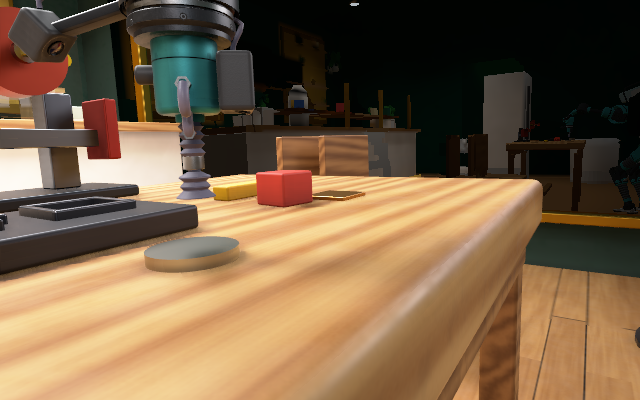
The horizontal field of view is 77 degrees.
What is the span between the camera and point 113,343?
155mm

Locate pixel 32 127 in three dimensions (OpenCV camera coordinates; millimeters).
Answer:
(-1764, -445, 2493)

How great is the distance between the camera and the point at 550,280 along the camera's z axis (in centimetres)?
228.7

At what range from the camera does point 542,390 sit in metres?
1.305

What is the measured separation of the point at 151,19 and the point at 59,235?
0.156 meters

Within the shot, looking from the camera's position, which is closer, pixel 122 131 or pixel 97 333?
pixel 97 333

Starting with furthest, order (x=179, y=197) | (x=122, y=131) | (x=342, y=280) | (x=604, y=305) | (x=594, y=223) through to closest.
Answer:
(x=122, y=131) → (x=594, y=223) → (x=604, y=305) → (x=179, y=197) → (x=342, y=280)

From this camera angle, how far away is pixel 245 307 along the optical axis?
18.5 centimetres

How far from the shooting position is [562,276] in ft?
7.690

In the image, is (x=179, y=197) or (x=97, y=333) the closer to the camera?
(x=97, y=333)

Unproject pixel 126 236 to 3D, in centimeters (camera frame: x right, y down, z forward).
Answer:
(-14.8, 2.8, 31.1)

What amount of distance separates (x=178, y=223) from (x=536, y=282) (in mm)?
2370

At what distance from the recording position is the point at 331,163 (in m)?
1.568

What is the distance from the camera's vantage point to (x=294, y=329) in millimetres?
161

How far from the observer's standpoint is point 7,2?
432.6 cm

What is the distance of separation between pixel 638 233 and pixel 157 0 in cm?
276.5

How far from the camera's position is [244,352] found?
145 mm

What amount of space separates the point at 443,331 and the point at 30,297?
8.62 inches

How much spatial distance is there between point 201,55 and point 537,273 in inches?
102.88

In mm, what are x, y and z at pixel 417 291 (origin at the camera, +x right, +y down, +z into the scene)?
(49, 46, 206)

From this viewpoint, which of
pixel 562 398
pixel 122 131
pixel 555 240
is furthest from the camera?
pixel 122 131

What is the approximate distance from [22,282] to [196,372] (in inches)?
6.46

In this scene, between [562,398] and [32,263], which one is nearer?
[32,263]
